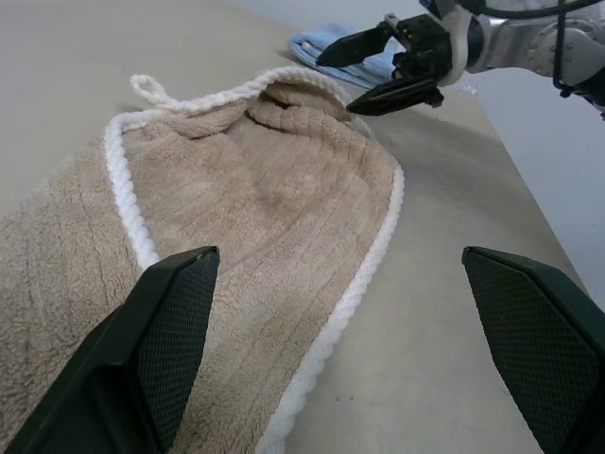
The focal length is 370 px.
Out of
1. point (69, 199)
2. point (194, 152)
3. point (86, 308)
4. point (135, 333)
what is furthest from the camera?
point (194, 152)

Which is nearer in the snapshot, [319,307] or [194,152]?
[319,307]

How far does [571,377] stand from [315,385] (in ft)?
0.36

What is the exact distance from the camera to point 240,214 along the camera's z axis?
0.21m

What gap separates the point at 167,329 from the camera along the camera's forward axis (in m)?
0.07

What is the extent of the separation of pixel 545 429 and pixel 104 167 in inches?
7.79

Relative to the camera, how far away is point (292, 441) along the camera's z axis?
0.14 m

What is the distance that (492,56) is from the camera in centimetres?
32.6

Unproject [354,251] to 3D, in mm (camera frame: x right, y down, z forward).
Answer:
(30, 13, 215)

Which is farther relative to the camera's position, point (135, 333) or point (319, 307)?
point (319, 307)

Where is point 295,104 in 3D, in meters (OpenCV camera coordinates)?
(-0.006, -0.104, 0.312)

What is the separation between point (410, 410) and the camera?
160mm

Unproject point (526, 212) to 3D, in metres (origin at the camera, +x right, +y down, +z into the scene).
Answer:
(0.203, -0.015, 0.335)

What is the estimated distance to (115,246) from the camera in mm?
155

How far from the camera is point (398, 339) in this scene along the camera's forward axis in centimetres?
18.7

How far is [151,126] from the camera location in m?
0.23

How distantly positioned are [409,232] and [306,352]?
0.13 meters

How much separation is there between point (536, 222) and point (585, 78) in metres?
0.12

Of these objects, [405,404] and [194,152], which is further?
[194,152]

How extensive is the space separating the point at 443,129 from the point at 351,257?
0.981 feet

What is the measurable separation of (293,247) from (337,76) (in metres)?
0.35

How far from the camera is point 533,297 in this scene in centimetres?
7.2

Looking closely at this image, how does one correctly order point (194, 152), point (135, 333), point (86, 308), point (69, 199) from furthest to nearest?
1. point (194, 152)
2. point (69, 199)
3. point (86, 308)
4. point (135, 333)
